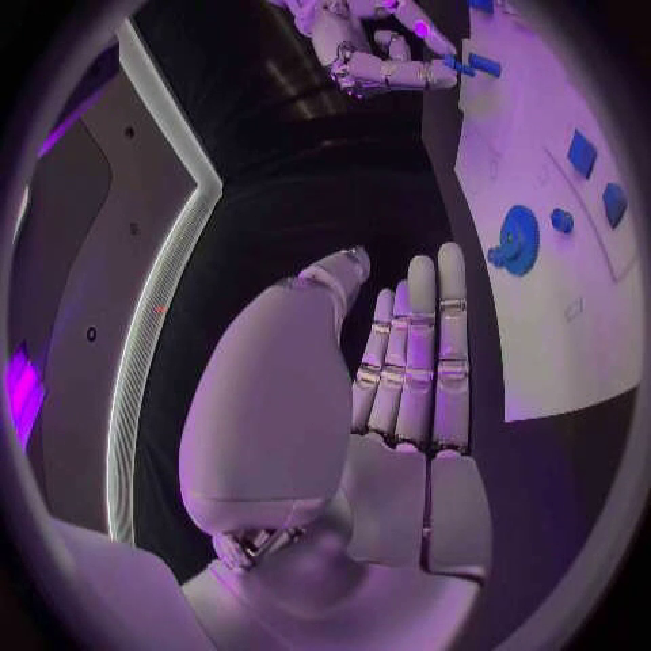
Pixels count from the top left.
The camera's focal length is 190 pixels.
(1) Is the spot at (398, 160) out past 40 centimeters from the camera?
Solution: Yes.
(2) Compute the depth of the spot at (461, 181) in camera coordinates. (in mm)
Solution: About 255 millimeters.
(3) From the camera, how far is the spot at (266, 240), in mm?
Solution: It's 970 millimeters away.
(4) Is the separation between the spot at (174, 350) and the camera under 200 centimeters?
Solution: Yes.
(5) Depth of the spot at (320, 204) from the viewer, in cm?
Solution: Roughly 90.3 centimeters from the viewpoint.
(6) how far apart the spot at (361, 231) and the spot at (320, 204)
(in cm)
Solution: It comes to 28.9 centimeters.
